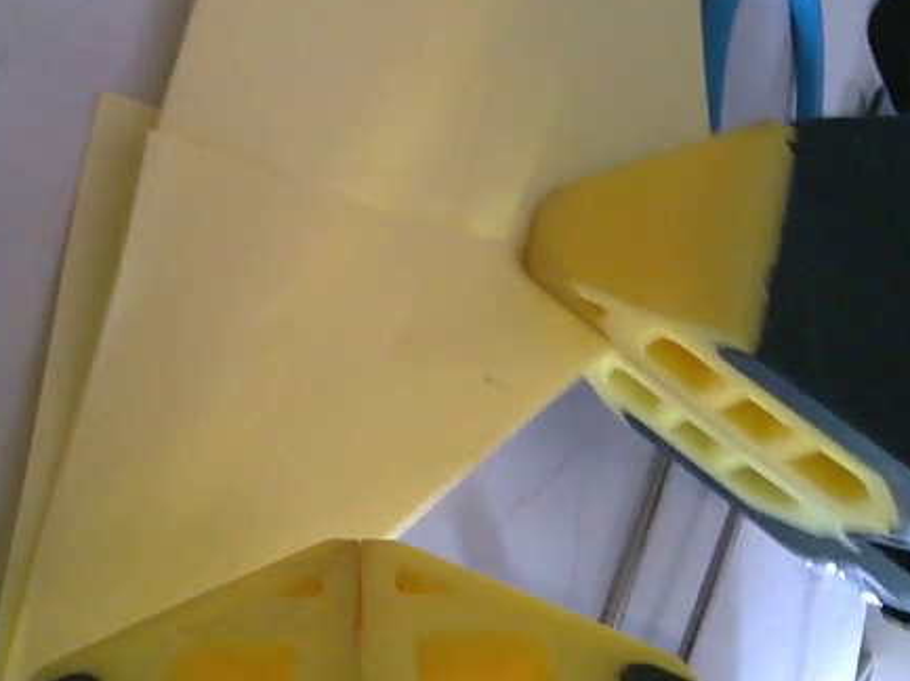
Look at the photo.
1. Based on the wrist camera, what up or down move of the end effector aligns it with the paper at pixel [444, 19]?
50 mm up
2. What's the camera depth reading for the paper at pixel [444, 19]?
142 mm
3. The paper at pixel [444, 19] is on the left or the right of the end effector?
right
